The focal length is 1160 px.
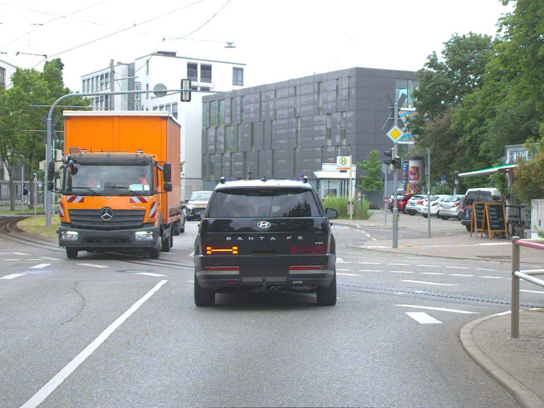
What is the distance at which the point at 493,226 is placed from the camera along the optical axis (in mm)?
39730

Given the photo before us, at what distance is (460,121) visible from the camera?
77.7 metres

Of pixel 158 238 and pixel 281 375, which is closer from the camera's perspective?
pixel 281 375

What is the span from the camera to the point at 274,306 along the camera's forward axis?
1597 centimetres

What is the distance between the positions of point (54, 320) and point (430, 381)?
662cm

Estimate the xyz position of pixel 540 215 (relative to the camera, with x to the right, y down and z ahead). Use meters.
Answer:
(8.67, 0.36, 37.56)

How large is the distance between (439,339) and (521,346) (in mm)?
1043

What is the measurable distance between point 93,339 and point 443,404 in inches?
205

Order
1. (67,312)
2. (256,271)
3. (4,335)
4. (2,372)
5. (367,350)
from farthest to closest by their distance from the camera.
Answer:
(67,312) → (256,271) → (4,335) → (367,350) → (2,372)

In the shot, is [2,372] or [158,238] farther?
[158,238]

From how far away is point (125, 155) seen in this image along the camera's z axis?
27.9m

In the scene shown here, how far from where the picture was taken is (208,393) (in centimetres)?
865

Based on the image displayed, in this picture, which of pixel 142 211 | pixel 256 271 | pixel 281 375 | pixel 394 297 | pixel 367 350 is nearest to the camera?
pixel 281 375

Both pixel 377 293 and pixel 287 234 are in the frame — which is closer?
pixel 287 234

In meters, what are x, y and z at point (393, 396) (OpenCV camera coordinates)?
(0.87, 1.37, 8.32)

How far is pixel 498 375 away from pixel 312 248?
5584 mm

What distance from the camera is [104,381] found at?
9.41 meters

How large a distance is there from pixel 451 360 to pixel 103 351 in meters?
3.43

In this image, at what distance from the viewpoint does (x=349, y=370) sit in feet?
31.9

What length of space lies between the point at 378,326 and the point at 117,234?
1528cm

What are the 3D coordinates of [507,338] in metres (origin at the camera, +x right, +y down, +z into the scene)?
(2.31, 1.31, 11.40)

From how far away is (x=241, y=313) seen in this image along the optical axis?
14.9 meters

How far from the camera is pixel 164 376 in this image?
9.62 meters
